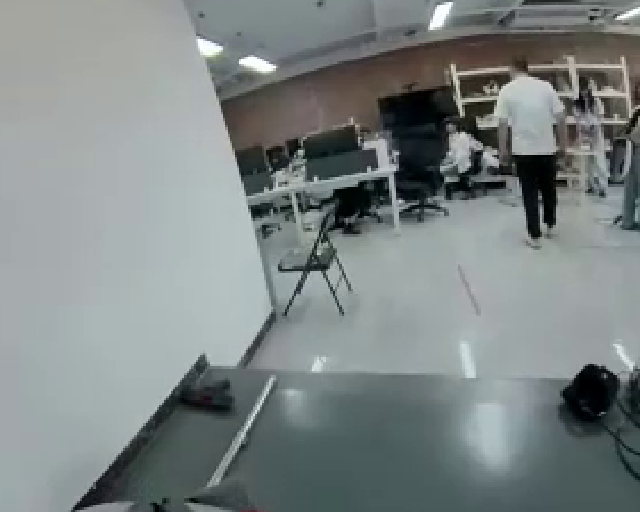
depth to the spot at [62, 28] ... 1.0 meters
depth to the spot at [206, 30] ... 3.8 meters
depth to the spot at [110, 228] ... 1.1 meters
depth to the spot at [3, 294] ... 0.6 meters
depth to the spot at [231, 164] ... 2.3 meters
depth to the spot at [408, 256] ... 3.7 meters
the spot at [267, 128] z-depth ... 5.8 meters
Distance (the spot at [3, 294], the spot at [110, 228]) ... 0.5 meters
